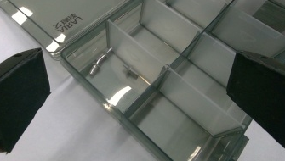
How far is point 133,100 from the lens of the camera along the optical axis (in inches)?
6.56

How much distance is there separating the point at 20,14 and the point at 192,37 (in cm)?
18.1

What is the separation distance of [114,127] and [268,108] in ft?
0.365

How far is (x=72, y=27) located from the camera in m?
0.179

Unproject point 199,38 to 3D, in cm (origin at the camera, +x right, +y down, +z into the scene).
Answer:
(4.9, -3.6, 16.2)

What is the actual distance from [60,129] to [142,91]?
78 millimetres

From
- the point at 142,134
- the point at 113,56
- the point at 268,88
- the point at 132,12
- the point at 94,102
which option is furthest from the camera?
the point at 132,12

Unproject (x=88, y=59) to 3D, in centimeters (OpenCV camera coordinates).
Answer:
(-5.3, -2.1, 17.7)

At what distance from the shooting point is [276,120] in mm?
72

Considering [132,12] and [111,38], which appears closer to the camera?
[111,38]

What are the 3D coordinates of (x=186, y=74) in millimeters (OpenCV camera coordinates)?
(43, -6, 186)

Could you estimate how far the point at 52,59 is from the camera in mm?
172

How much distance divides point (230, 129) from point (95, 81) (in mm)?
115

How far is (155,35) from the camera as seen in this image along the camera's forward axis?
0.655ft

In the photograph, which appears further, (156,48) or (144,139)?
(156,48)

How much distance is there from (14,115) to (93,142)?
92 millimetres

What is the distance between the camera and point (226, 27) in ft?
0.640

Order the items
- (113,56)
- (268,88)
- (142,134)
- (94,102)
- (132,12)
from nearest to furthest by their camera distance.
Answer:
(268,88)
(142,134)
(94,102)
(113,56)
(132,12)

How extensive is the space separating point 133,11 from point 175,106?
0.115m

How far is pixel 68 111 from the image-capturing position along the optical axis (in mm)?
154

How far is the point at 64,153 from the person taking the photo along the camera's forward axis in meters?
0.140

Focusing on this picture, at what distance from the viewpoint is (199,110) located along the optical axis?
0.148 meters
